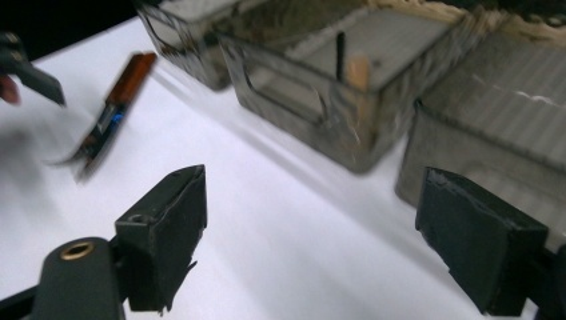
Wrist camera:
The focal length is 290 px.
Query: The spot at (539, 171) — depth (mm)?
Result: About 112 mm from the camera.
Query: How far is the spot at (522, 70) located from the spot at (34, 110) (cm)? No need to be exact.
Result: I'd say 52 cm.
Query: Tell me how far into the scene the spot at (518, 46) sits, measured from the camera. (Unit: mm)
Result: 283 mm or so.
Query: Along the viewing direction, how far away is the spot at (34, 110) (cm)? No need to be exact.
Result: It's roughly 34 cm from the lens.
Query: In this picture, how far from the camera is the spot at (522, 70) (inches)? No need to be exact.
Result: Looks like 10 in.
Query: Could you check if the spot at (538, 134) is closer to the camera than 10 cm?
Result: no
